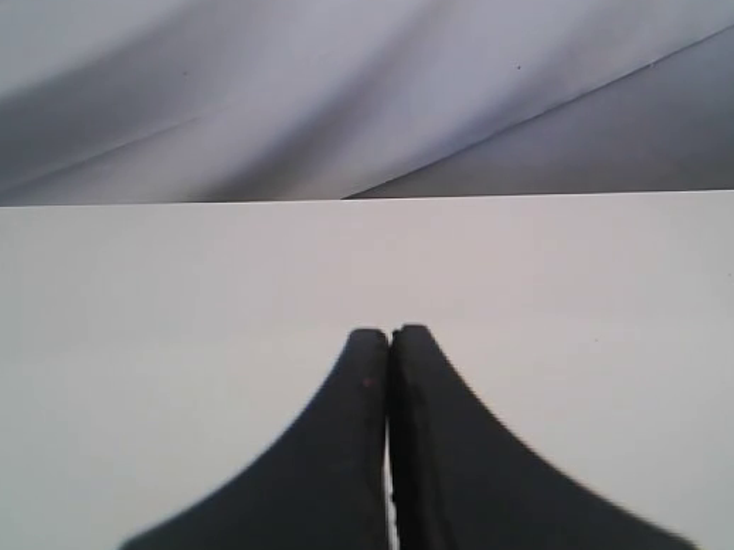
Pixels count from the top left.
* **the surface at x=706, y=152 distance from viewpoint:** 919 mm
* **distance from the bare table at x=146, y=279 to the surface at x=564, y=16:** 591 mm
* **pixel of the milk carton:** can't see any milk carton
